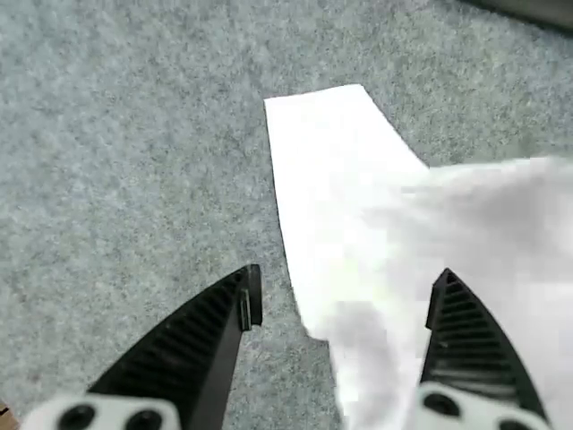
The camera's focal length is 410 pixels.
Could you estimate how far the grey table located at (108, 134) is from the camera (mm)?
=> 175 mm.
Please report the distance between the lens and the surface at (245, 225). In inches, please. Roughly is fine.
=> 7 in.
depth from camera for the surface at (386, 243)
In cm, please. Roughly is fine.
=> 19 cm.
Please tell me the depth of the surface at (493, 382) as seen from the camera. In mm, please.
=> 81 mm.
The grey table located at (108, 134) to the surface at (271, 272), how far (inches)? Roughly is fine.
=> 4 in.
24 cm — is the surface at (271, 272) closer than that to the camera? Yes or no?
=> Yes.
